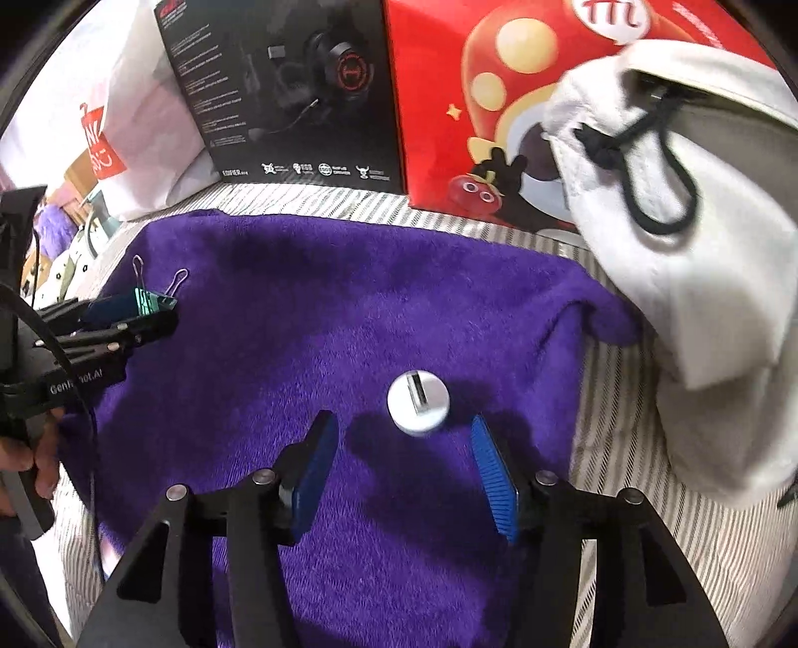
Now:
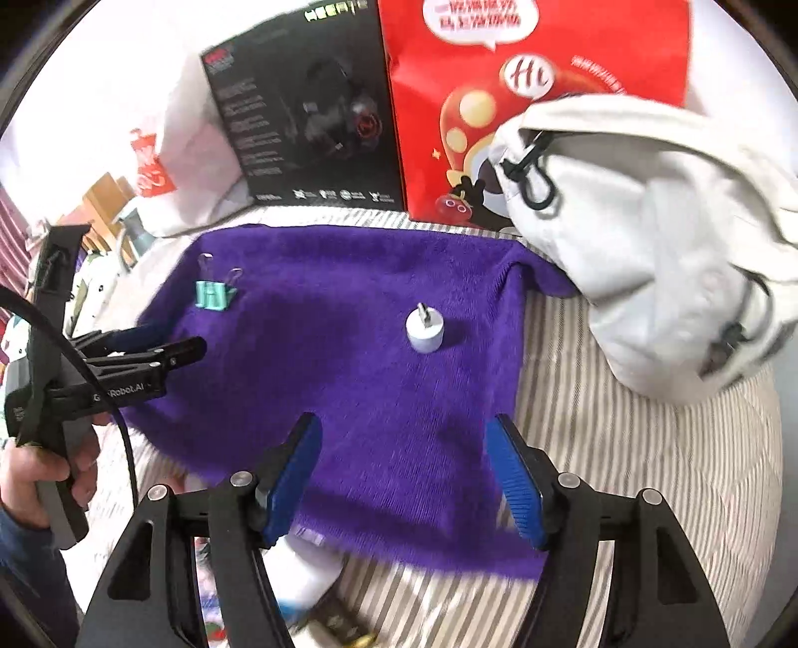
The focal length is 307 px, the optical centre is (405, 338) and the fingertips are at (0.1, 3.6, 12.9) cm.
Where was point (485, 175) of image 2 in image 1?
[529, 150]
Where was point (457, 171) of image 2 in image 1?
[485, 140]
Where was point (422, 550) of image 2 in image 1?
out of view
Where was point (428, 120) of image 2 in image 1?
[442, 60]
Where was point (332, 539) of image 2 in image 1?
out of view
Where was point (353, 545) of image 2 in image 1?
out of view
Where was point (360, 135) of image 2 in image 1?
[343, 86]
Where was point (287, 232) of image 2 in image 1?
[238, 224]
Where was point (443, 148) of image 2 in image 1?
[464, 103]
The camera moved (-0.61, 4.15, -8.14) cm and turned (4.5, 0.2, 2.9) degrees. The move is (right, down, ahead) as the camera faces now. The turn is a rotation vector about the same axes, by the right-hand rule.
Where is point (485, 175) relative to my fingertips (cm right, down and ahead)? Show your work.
In image 1: (529, 150)
Lens distortion: too large to triangulate
Estimated depth ≈ 21.2 cm
Right of the camera ≈ 6.3 cm
Down from the camera ≈ -12.9 cm
From the fingertips = (right, down, depth) − fingertips = (6.3, -12.9, 21.2) − (0.1, 3.6, 12.9) = (6.2, -16.5, 8.3) cm
Would closing now pinch that exact spot? no
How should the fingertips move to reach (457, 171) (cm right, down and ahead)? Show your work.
In image 1: (485, 140)
Lens distortion: too large to triangulate
Estimated depth ≈ 21.9 cm
Right of the camera ≈ 4.2 cm
Down from the camera ≈ -13.5 cm
From the fingertips = (right, down, depth) − fingertips = (4.2, -13.5, 21.9) − (0.1, 3.6, 12.9) = (4.1, -17.1, 9.0) cm
Would closing now pinch that exact spot? no
